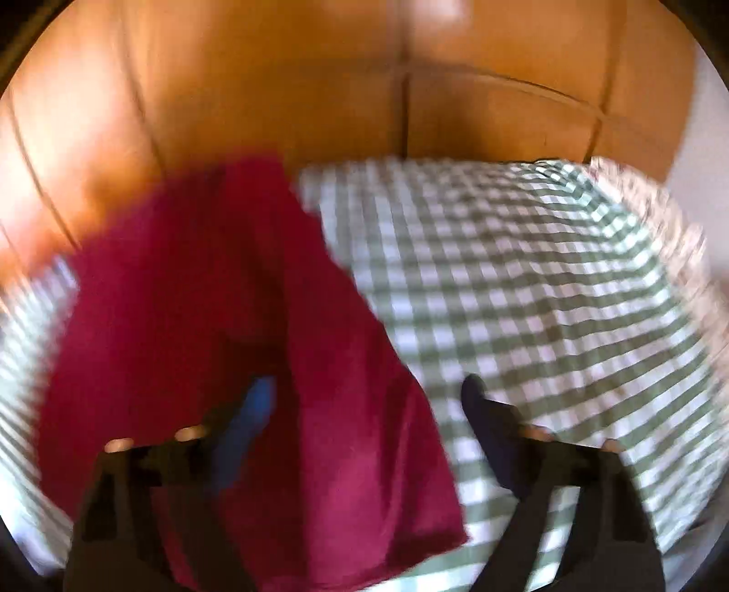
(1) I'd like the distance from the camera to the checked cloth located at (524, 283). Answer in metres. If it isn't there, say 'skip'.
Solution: 0.222 meters.
